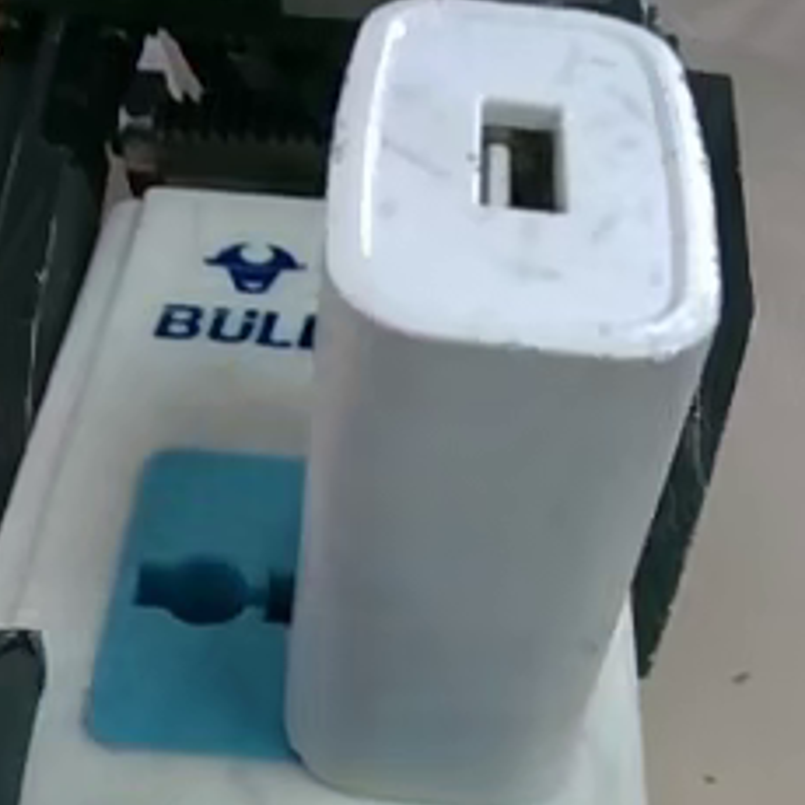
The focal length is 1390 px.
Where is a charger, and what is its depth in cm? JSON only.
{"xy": [498, 404], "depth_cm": 7.7}
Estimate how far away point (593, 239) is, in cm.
8.0
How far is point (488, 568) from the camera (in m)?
0.087
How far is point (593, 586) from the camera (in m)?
0.088
